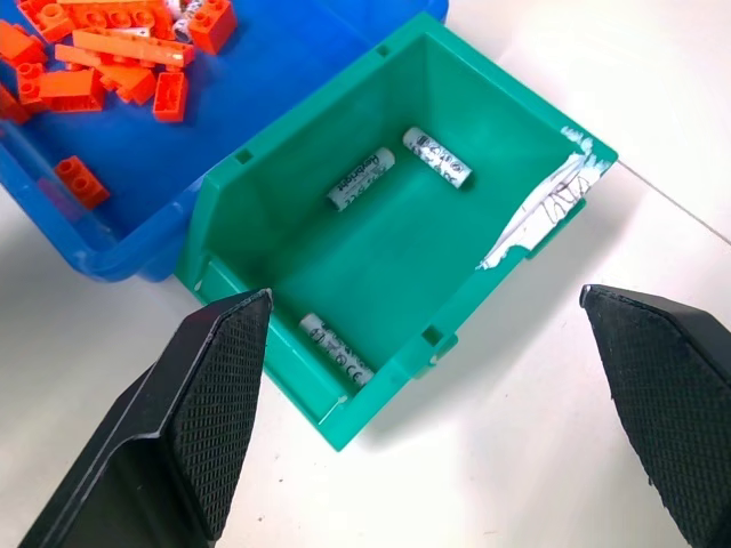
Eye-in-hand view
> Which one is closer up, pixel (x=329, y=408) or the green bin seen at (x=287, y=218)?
pixel (x=329, y=408)
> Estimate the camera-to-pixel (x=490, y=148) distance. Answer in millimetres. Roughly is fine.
243
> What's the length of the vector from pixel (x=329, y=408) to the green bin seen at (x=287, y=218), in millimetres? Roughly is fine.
104
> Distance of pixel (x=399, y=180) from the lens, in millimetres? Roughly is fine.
273
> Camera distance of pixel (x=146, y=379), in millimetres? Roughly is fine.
64
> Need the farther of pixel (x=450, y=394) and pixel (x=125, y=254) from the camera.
pixel (x=450, y=394)
